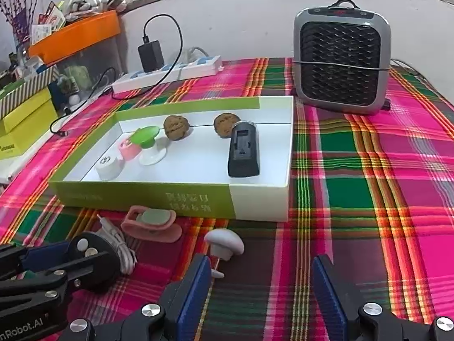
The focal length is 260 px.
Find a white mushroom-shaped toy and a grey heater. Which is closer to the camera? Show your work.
White mushroom-shaped toy: pixel (224, 242), depth ≈ 15.1 cm
Grey heater: pixel (342, 53), depth ≈ 24.1 cm
Depths: 15.1 < 24.1
Closer: white mushroom-shaped toy
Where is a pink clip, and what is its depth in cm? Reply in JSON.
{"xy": [128, 149], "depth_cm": 25.5}
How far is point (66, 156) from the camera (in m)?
0.306
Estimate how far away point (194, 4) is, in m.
0.491
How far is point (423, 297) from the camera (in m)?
0.127
